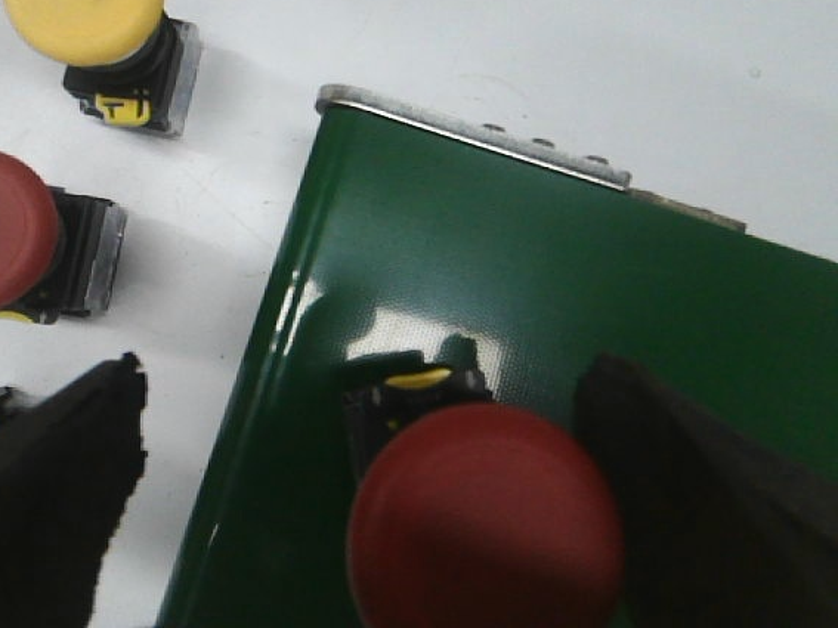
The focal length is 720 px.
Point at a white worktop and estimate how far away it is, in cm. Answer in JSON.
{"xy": [513, 8], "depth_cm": 26.2}
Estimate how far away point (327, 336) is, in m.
0.17
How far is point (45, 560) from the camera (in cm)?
8.5
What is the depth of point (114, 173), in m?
0.24
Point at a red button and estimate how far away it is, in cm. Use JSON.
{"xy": [484, 531], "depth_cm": 9.1}
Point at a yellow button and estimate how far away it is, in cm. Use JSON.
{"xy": [101, 8], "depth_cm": 17.6}
